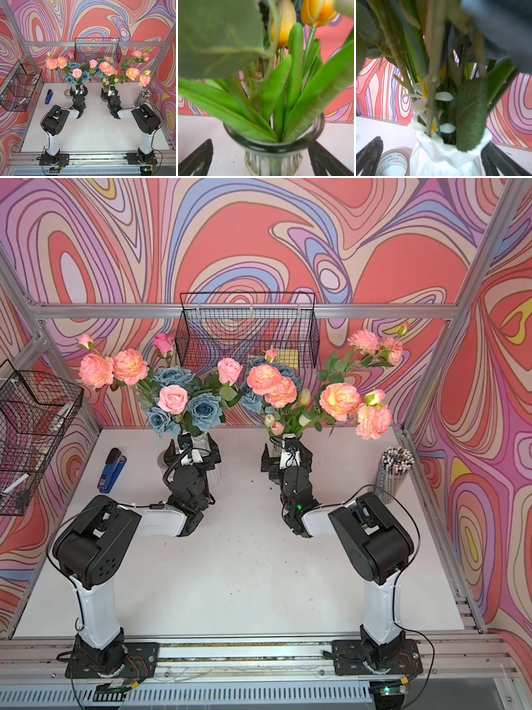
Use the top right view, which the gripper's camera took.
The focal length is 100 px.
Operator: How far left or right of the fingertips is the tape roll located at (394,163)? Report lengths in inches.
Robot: left: 3.9
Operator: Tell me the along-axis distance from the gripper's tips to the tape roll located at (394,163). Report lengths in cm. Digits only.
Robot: 9.5
